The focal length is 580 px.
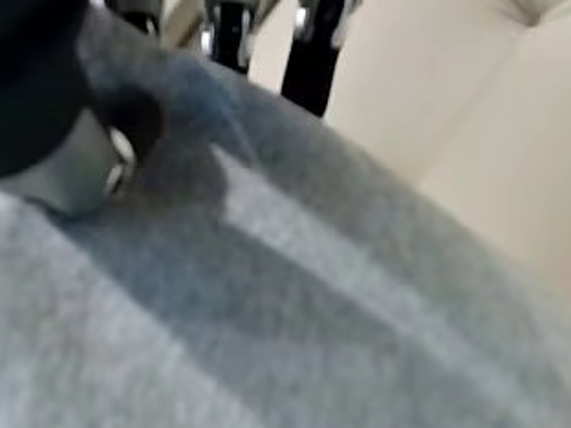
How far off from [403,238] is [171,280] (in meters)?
0.04

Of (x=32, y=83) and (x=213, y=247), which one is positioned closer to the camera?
(x=32, y=83)

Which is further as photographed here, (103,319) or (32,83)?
(103,319)

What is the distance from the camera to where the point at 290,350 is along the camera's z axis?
9.7cm

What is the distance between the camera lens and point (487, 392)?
0.347ft

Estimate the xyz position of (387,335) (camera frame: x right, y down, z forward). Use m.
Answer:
(0.016, 0.020, 0.102)

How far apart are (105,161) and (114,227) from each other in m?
0.01

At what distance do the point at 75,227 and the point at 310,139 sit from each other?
0.04 meters

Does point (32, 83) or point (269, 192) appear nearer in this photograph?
point (32, 83)

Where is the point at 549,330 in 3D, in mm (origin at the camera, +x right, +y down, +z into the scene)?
(46, 20, 115)

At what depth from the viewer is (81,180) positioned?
0.288ft

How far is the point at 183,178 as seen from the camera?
0.10 meters

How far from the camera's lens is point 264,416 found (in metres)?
0.09

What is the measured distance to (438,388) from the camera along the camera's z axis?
0.334 ft

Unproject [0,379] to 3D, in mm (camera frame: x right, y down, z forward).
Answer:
(-43, 25, 84)

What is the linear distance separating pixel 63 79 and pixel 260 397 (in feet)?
0.18

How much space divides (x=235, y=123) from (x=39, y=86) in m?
0.04

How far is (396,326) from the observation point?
0.10m

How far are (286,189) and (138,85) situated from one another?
0.04 metres

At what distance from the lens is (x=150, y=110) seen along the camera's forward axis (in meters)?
0.10

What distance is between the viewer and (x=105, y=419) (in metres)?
0.09
